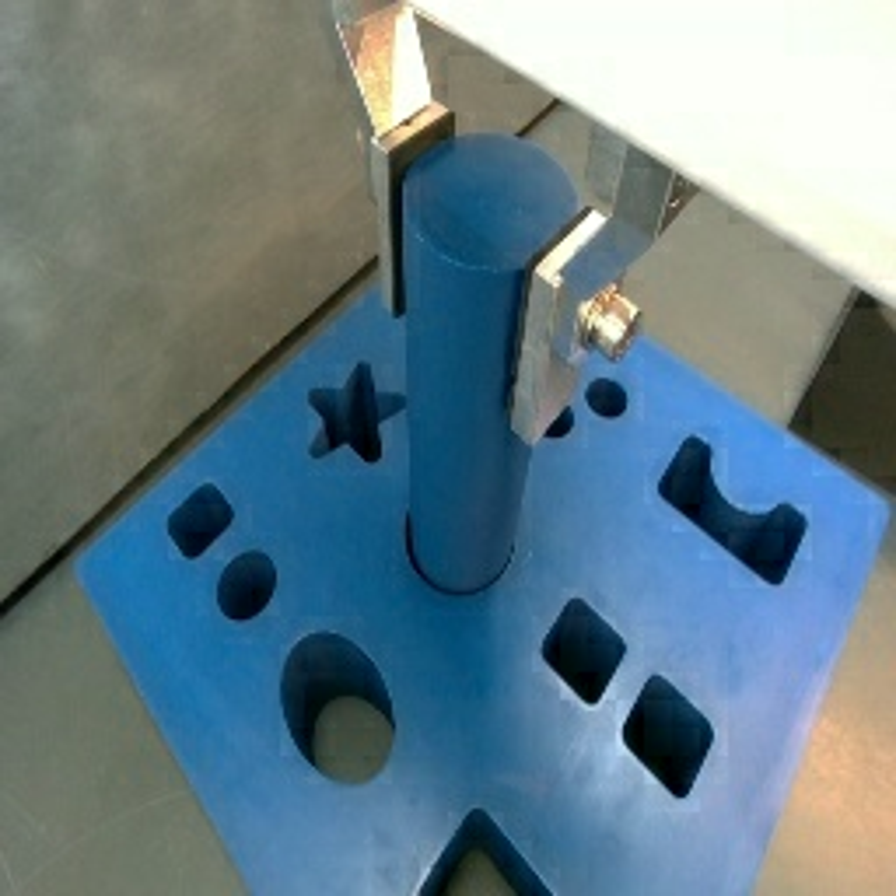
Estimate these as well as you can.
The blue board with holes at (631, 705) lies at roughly 18.0cm from the camera.
